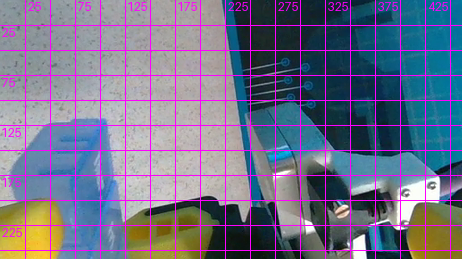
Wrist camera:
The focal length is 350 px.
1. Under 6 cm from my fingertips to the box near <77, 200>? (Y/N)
Y
